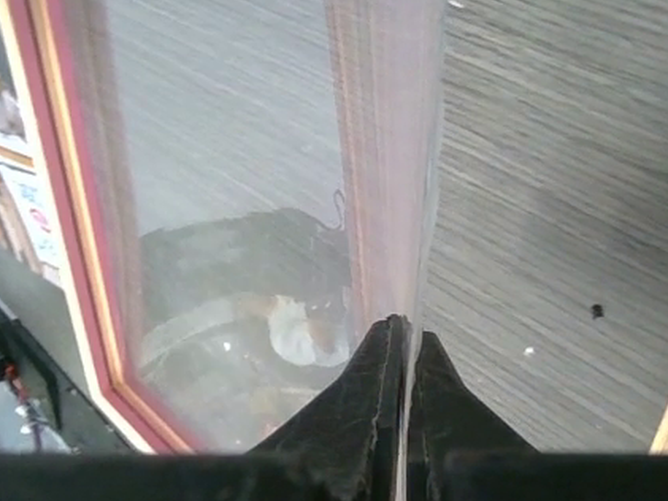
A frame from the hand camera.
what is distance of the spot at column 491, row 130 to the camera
6.5 in

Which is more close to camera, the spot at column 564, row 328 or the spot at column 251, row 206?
the spot at column 564, row 328

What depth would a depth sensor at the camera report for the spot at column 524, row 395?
7.4 in

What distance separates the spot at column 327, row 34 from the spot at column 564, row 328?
4.1 in

